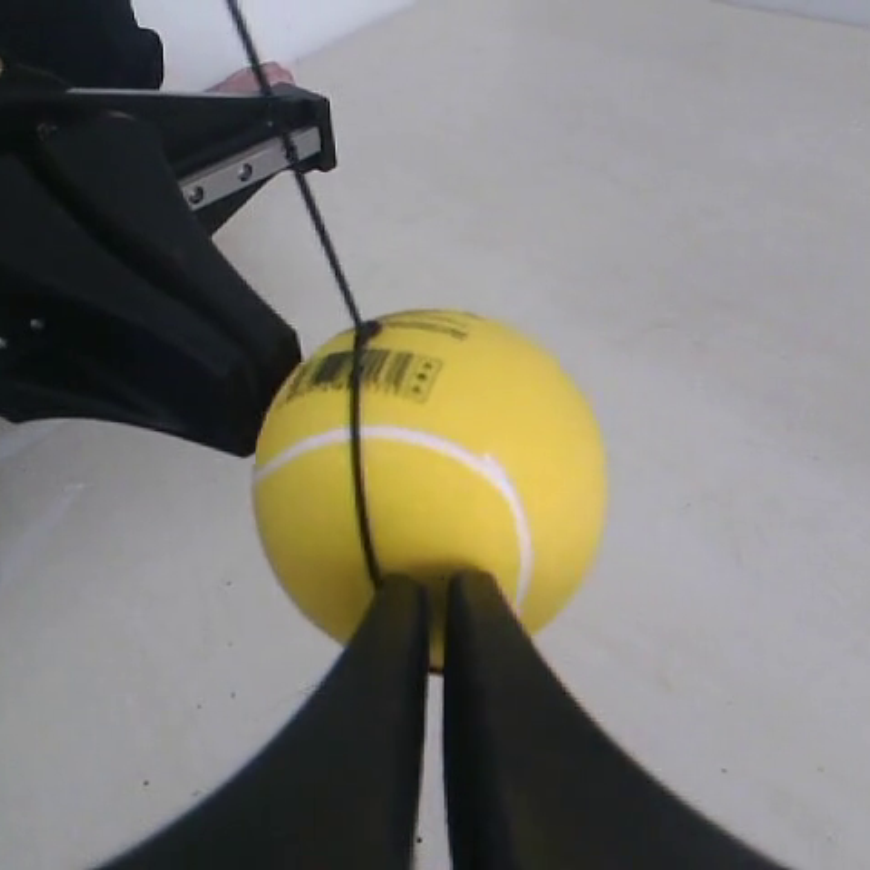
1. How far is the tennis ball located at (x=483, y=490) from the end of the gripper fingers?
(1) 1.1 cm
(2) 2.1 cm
2
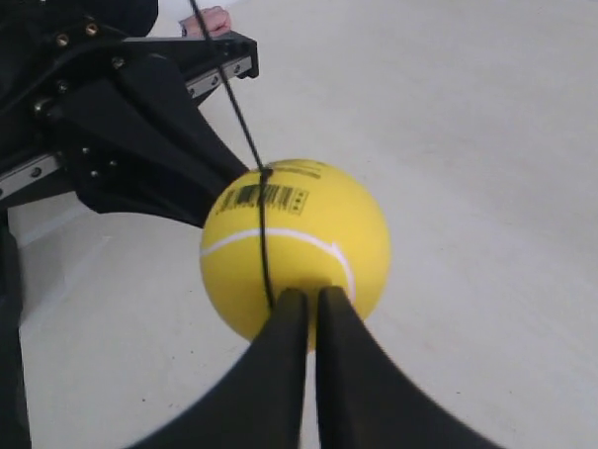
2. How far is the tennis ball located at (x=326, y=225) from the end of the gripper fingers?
2.4 cm
